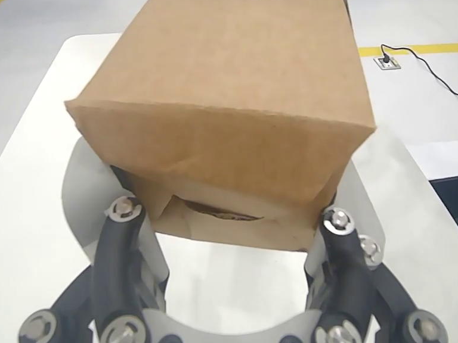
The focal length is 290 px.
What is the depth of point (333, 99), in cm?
7.4
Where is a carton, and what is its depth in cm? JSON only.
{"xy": [228, 80], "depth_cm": 7.9}
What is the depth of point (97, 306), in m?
0.066
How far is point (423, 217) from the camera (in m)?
0.351
